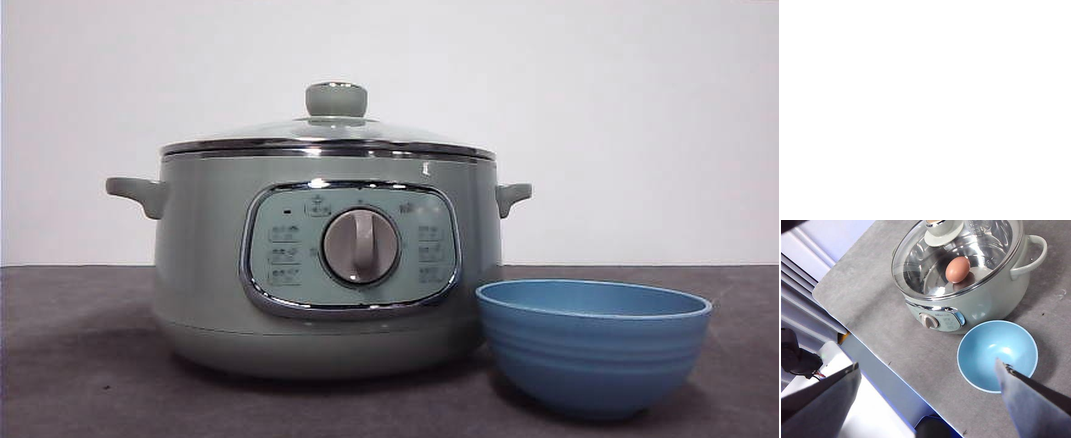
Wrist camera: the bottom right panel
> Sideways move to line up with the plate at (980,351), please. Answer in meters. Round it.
right: 0.09
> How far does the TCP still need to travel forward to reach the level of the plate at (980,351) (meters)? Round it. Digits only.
0.22
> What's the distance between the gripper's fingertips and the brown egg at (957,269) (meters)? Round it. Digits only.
0.30
